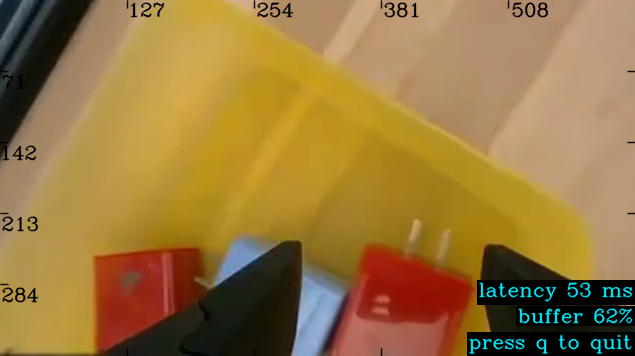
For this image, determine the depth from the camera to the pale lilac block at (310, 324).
It's about 0.194 meters away.

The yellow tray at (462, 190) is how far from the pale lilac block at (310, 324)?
Just about 0.087 meters.

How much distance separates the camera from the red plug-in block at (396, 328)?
That's 0.184 meters.

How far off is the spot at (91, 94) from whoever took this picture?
It's about 0.285 meters away.

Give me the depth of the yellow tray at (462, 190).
The depth is 0.211 meters.

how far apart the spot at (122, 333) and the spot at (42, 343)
Around 0.075 meters.

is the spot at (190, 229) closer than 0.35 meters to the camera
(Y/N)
Y.

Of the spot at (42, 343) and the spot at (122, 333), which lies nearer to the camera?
That's the spot at (122, 333).

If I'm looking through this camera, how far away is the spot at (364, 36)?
About 0.234 meters from the camera.

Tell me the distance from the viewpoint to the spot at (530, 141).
Approximately 0.203 meters.

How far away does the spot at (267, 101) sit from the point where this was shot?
Maybe 0.247 meters.

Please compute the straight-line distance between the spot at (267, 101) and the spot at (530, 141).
About 0.128 meters, straight-line.

